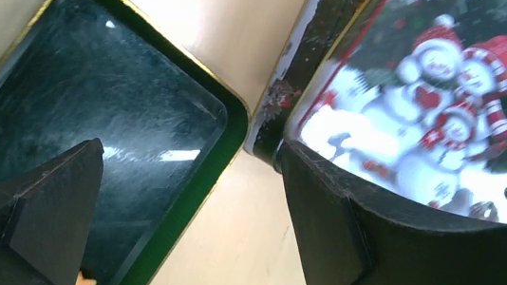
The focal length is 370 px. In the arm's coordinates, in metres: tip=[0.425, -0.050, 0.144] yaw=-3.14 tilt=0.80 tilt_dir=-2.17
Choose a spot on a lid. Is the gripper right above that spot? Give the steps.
Lid: pixel (90, 71)
Going straight down, the gripper lands at: (105, 89)
Offset right in the picture: about -0.009 m
Offset up in the picture: about 0.013 m
Picture right, in the arm's axes = (cos(yaw), sin(yaw)) = (cos(-3.14), sin(-3.14)) = (-1.000, -0.002)
Picture up, in the arm's axes = (-sin(yaw), cos(yaw)) = (0.002, -1.000)
Move = offset right * picture right + offset up * picture up = -0.009 * (-1.000, -0.002) + 0.013 * (0.002, -1.000) = (0.009, -0.013) m
Goal = tip + move = (0.425, -0.050) + (0.009, -0.013) = (0.434, -0.063) m
Distance to move = sqrt(0.009^2 + (-0.013)^2) = 0.016 m
Lined up (within 0.02 m)? 0.016 < 0.02, so yes
